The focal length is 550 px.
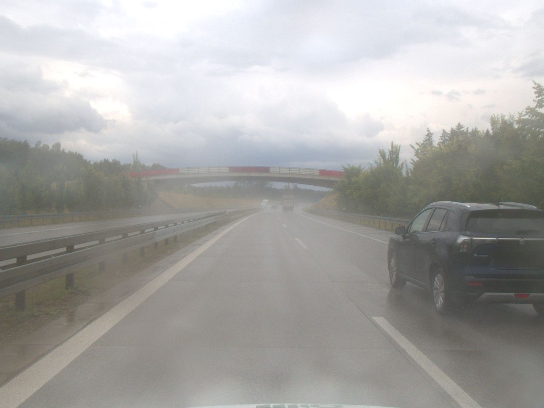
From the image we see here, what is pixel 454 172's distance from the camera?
33.2 metres

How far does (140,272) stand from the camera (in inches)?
482

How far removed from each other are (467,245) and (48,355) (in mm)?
4468

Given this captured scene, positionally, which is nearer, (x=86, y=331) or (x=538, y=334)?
(x=538, y=334)

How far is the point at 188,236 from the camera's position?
84.1 feet

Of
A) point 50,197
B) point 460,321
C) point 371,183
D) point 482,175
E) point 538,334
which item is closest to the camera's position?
point 538,334

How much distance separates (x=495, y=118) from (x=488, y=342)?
82.0 feet

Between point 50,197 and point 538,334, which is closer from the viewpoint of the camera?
point 538,334

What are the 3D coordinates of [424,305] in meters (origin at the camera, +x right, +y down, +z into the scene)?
(2.27, 1.45, 8.20)

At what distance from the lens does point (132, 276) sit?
1168 centimetres

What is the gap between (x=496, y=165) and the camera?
28.3 m

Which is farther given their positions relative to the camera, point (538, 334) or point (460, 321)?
point (460, 321)

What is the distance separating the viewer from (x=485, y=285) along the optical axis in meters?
6.12

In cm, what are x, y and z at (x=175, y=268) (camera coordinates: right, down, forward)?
(-228, 144, 1299)

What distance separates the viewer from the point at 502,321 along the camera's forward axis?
579 cm

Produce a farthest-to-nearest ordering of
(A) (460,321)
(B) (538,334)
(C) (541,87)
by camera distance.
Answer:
(C) (541,87)
(A) (460,321)
(B) (538,334)

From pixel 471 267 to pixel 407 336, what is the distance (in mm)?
1124

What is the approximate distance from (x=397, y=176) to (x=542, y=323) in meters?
43.8

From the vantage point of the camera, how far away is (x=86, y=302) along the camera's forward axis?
337 inches

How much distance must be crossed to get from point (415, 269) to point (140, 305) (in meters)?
4.50

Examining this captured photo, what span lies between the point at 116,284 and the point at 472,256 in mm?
6914

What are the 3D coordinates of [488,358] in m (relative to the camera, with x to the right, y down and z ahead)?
(2.27, 1.54, 5.76)

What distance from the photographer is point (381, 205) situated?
175ft
